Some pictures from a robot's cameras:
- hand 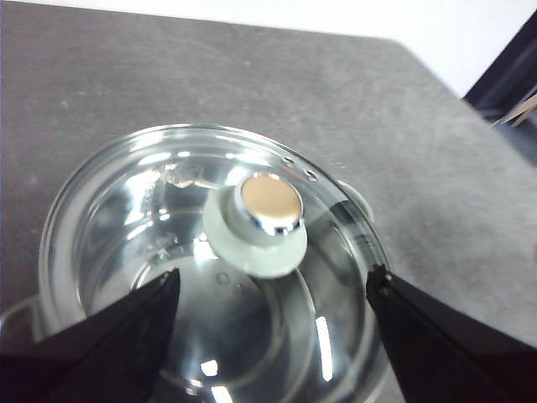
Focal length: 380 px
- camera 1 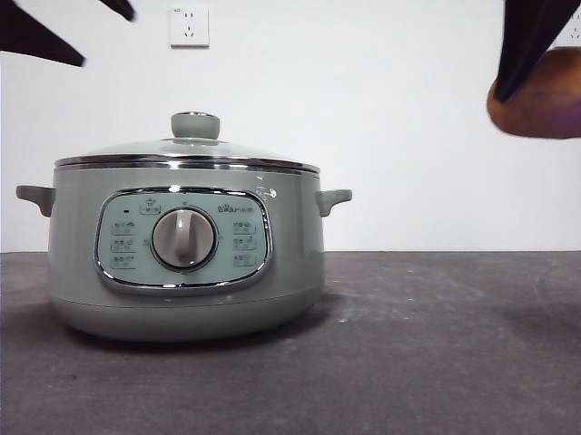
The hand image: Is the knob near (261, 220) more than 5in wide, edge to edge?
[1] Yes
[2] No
2
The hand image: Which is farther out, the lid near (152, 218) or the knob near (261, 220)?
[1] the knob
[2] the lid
2
